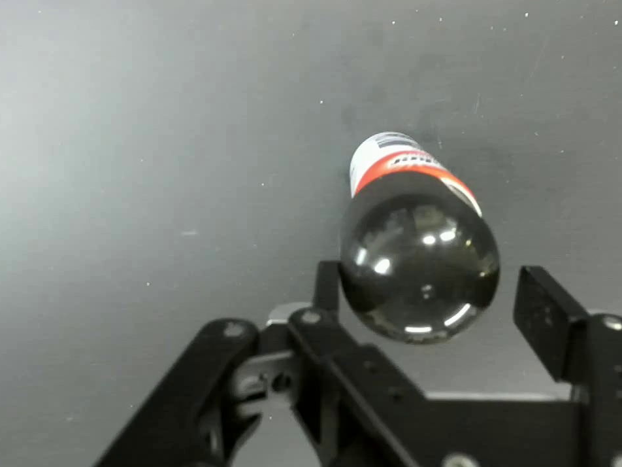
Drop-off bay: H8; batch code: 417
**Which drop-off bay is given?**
H8

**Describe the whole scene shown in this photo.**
A container with a glossy, rounded black end and a white and orange-red label is on a plain dark grey surface. Black gripper fingers reach in from the bottom of the view, one on either side of the container's rounded end. Bright lights are reflected in the glossy black part.

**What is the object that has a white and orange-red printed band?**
It is a cylindrical container with a shiny, rounded black end.

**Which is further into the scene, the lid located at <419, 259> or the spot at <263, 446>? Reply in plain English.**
Between the lid located at <419, 259> and the spot at <263, 446>, the greater distance from the camera belongs to the spot at <263, 446>.

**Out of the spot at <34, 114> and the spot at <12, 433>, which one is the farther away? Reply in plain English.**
Comparing how far the spot at <34, 114> and the spot at <12, 433> are from the camera, the farther is the spot at <12, 433>.

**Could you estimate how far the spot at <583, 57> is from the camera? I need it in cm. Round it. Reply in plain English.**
The spot at <583, 57> sits 30 centimeters from the camera.

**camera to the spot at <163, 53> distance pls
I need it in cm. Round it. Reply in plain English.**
Along the camera's viewing axis, the spot at <163, 53> is 31 centimeters out.

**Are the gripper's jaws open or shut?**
The gripper's jaws are open.

